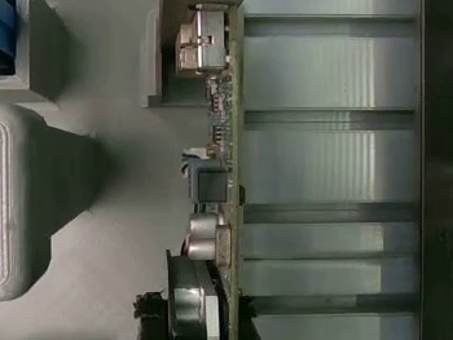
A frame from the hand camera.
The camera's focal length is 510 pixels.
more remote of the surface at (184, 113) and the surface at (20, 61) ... The surface at (184, 113)
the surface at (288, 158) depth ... 22.4 cm
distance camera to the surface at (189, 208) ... 21.4 cm
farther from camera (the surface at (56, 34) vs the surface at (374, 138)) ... The surface at (374, 138)
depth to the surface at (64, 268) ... 20.7 cm
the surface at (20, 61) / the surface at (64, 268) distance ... 8.9 cm
